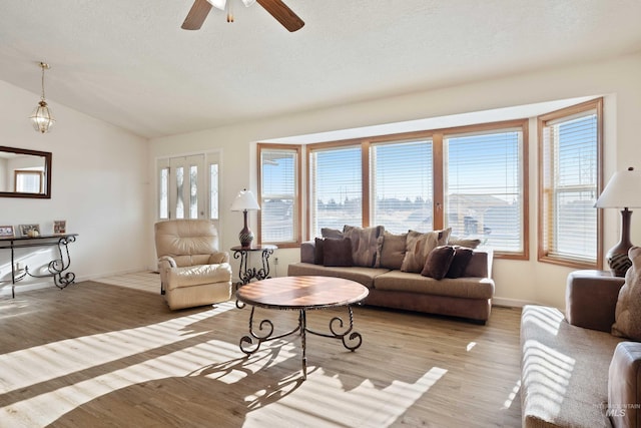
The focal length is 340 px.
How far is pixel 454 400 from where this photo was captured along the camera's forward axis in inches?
81.5

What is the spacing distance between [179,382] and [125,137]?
18.2ft

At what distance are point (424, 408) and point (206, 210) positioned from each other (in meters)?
4.93

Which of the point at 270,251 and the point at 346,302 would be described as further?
the point at 270,251

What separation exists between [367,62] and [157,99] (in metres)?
3.18

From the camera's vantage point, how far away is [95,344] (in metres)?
3.02

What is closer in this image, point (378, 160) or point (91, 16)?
point (91, 16)

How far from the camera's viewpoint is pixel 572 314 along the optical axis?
2.22 meters

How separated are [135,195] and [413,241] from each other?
536 centimetres

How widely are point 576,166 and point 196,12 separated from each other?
391 centimetres

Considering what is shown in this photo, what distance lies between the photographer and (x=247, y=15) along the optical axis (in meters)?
3.06

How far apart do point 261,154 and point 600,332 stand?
4.69m

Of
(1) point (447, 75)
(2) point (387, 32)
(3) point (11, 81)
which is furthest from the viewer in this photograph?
(3) point (11, 81)

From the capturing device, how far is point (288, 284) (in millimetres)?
3070

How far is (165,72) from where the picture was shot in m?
4.17

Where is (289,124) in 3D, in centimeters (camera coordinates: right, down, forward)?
(-46, -133, 510)

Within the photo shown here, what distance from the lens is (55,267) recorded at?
5.45m

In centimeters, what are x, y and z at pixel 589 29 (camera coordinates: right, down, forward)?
(222, -152, 281)

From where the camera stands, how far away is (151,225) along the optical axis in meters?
6.76

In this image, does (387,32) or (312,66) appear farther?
(312,66)

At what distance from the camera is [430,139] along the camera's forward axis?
15.2 feet

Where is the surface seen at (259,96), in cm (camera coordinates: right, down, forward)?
(-81, -157, 458)

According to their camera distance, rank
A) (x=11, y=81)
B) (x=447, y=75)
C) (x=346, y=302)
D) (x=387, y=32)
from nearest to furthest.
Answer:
(x=346, y=302) < (x=387, y=32) < (x=447, y=75) < (x=11, y=81)
